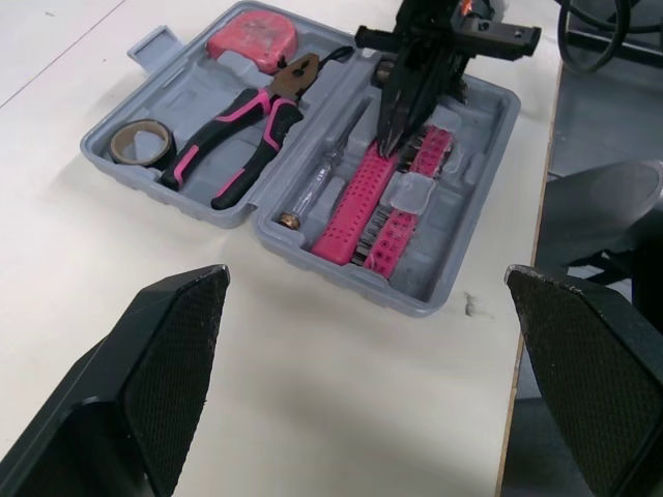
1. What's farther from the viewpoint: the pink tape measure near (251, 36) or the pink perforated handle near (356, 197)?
the pink tape measure
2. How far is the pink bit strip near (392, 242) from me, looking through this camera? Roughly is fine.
24 centimeters
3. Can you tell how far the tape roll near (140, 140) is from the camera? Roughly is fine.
27 centimeters
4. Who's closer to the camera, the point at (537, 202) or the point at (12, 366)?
the point at (12, 366)
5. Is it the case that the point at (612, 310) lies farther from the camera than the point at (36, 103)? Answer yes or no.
no
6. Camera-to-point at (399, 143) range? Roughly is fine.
26 centimeters
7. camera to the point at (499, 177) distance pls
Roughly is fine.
29 centimeters
